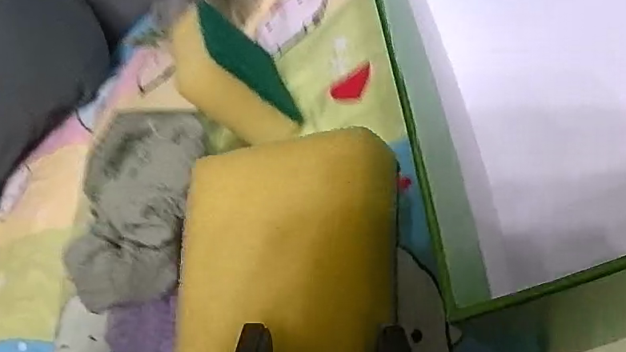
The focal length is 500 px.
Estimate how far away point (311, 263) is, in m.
0.12
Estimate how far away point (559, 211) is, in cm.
15.3
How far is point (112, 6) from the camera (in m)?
0.56
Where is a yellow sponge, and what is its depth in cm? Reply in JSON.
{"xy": [290, 226], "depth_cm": 12.9}
